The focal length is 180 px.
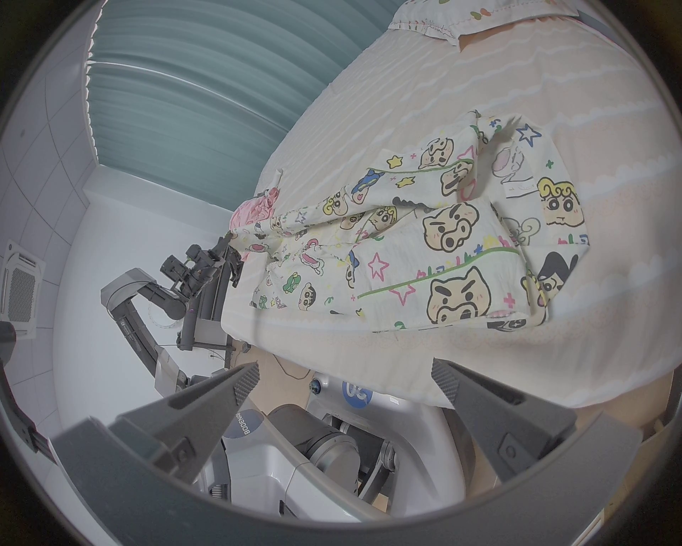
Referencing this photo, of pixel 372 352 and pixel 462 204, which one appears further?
pixel 372 352

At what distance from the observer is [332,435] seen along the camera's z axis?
24.7 cm

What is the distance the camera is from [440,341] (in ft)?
0.471

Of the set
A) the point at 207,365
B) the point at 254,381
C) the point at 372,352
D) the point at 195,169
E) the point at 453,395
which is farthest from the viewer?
the point at 207,365

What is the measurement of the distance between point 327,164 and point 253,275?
47.6 cm

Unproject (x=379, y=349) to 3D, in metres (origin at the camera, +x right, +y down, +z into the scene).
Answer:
(0.043, 0.082, 0.189)

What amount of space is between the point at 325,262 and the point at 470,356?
220 mm

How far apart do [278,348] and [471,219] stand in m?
0.400

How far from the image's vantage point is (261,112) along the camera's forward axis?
1187mm

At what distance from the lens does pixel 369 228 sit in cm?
22.6

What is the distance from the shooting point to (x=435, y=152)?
162 mm

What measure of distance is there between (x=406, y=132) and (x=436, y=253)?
0.752ft

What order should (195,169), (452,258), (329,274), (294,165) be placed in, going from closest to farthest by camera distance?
(452,258), (329,274), (294,165), (195,169)

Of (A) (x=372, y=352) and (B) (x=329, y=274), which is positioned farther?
(B) (x=329, y=274)

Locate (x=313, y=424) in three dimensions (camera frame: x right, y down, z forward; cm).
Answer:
(-5.0, 27.7, 27.9)

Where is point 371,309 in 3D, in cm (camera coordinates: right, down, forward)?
(2.9, 3.4, 17.4)

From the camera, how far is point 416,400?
14.7cm

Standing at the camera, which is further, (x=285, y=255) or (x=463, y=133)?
(x=285, y=255)

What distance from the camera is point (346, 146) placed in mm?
365

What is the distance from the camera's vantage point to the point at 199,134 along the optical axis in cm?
126.5

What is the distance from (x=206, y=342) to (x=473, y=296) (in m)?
3.025

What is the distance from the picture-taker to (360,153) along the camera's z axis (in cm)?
31.3

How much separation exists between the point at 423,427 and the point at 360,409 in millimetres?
151
